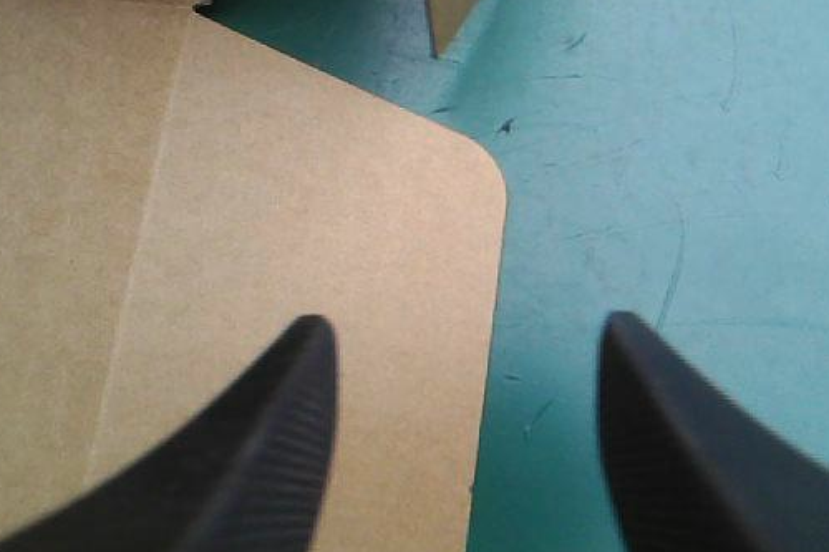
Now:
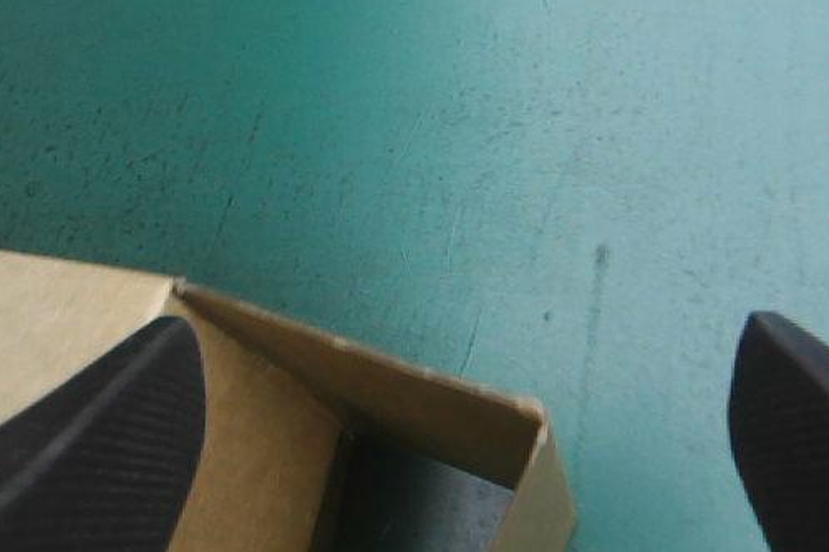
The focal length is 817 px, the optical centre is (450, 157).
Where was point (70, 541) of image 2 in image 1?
on the gripper
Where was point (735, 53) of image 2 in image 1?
out of view
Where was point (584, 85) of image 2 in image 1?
out of view
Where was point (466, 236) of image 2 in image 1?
out of view
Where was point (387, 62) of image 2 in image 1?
out of view
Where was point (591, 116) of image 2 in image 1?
out of view
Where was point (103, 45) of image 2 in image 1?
out of view
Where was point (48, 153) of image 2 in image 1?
out of view
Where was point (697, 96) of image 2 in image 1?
out of view
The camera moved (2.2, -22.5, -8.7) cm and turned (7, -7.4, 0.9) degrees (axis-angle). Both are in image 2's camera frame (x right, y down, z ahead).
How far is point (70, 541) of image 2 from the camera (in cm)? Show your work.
In image 1: it moves with the camera, so can't triangulate
Depth by eye ≈ 8.4 cm
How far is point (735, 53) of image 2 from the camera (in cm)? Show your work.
In image 1: out of view, so can't triangulate
Depth by eye ≈ 41.2 cm
